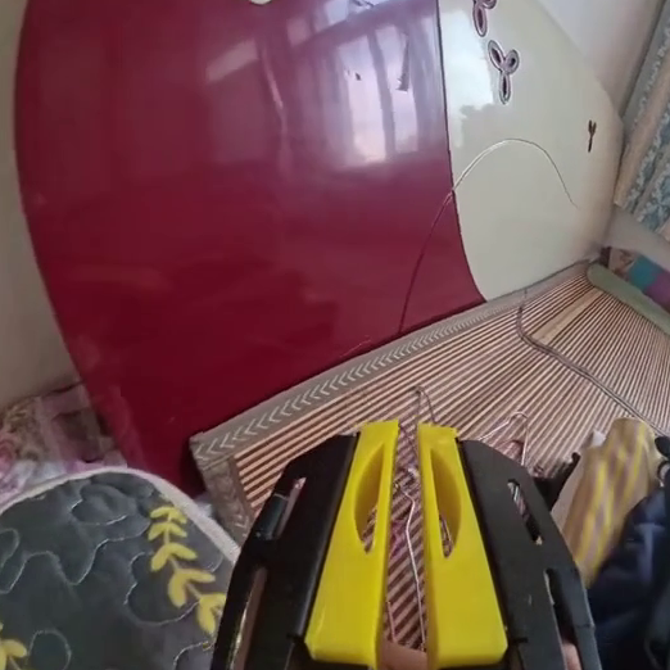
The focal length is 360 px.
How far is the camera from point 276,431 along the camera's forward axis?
40.7cm

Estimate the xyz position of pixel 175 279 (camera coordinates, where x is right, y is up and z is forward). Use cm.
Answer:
(-12.8, 5.0, 28.8)

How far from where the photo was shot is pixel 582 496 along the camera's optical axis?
29.4cm

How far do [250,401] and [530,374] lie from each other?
62.2 centimetres

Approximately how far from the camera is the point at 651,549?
177 mm

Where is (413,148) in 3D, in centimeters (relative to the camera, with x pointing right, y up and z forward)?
(8.1, 22.4, 40.7)

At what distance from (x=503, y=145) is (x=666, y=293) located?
5.005 ft

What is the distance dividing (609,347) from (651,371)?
163 mm

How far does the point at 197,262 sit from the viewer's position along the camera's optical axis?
296mm

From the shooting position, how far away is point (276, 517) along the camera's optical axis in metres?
0.082

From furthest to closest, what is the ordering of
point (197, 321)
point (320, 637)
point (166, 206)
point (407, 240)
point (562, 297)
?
point (562, 297), point (407, 240), point (197, 321), point (166, 206), point (320, 637)

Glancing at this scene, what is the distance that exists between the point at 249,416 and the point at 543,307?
960 millimetres

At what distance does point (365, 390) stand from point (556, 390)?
1.555ft

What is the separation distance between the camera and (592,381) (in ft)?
2.413

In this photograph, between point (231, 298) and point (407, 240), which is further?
point (407, 240)

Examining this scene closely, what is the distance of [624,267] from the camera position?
4.822 ft

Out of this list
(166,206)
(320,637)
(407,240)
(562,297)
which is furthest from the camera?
(562,297)

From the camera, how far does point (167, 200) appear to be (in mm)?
261

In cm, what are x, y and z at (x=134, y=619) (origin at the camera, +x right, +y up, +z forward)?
(-12.5, -14.4, 14.7)

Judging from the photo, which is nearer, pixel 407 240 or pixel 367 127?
pixel 367 127

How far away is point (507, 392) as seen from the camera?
0.661 metres

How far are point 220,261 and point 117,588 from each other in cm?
25.2

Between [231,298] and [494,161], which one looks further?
[494,161]
